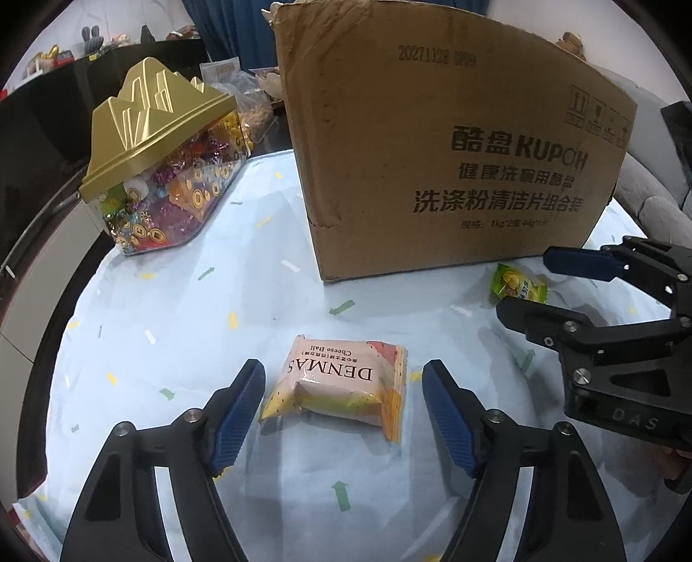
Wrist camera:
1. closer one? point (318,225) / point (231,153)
point (318,225)
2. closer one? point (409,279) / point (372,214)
point (372,214)
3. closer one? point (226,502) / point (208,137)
point (226,502)
